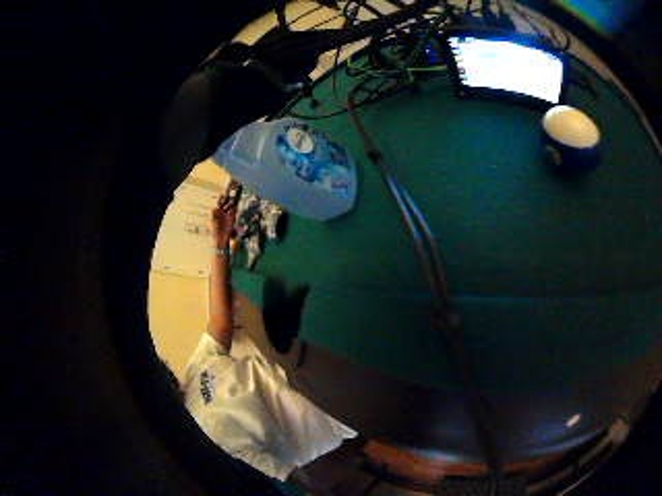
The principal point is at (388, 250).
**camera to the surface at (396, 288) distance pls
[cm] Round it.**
14

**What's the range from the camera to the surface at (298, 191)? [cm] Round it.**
12

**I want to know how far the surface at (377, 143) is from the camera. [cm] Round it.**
18

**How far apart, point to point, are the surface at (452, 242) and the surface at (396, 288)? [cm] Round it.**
6

